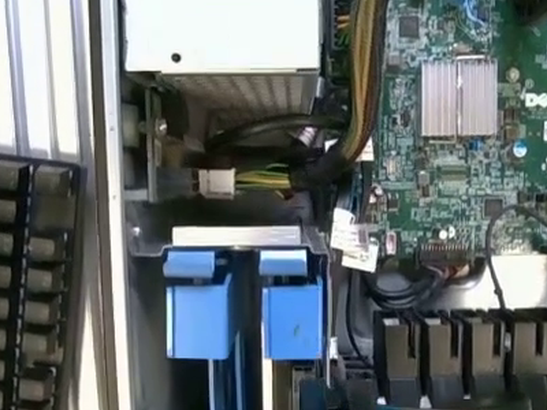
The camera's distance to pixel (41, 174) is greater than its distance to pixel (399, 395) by 2.7 in.
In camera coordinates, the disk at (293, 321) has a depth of 7.4 in.
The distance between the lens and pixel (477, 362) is 9.8 in.
